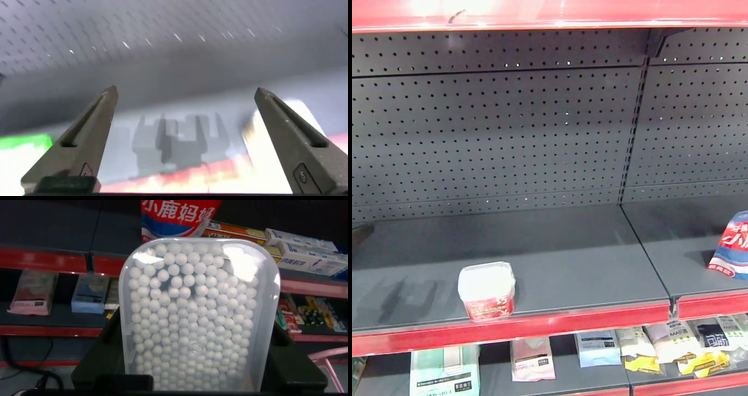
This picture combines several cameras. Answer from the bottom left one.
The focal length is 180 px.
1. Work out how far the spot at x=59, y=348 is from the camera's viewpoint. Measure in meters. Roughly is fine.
0.98 m
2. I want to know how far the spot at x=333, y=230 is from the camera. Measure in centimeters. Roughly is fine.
65 cm
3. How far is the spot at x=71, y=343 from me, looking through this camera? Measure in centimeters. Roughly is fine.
100 cm
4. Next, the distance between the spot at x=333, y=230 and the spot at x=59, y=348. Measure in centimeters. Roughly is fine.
135 cm
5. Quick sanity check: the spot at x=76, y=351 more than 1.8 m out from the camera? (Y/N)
N
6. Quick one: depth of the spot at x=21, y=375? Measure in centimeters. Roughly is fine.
100 cm
